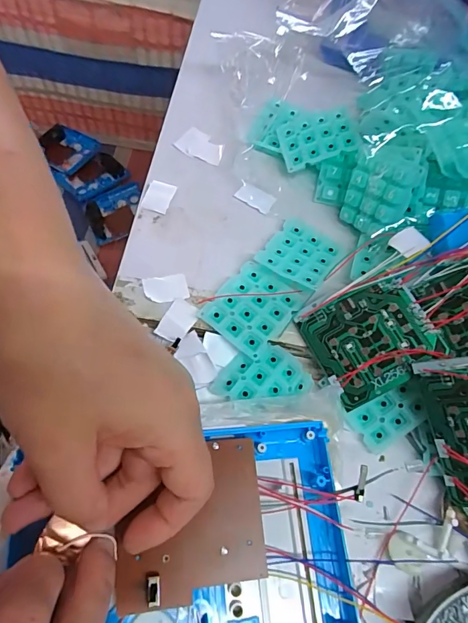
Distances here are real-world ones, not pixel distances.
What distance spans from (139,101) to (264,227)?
3.102ft

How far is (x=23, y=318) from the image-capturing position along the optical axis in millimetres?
150

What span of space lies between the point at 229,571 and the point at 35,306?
15.6cm

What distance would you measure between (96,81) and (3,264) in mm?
1118

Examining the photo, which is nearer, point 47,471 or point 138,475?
point 47,471

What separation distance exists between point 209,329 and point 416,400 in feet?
0.47

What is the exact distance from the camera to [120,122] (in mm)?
1181

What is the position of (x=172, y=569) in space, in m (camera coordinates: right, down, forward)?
(-0.030, 0.126, 0.203)

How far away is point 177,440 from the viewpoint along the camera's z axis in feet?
0.55

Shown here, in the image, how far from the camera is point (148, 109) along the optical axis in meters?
1.12

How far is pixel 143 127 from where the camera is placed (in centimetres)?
118.1

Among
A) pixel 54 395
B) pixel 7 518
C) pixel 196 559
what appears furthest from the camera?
pixel 196 559

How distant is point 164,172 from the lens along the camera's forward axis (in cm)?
34.6

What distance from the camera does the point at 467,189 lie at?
0.31 m

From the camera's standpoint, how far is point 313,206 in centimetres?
34.4

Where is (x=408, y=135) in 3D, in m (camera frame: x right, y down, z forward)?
(0.125, -0.127, 0.303)

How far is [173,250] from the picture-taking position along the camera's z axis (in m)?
0.31

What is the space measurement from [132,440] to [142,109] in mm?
1140

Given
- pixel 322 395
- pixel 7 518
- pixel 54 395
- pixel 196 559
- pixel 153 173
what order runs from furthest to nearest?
1. pixel 153 173
2. pixel 322 395
3. pixel 196 559
4. pixel 7 518
5. pixel 54 395

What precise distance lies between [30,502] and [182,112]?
0.33 metres

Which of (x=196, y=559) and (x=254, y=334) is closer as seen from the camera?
(x=196, y=559)

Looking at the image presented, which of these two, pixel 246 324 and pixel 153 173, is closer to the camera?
pixel 246 324

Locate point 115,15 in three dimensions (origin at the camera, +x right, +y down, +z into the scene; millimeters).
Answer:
(-253, -634, 912)
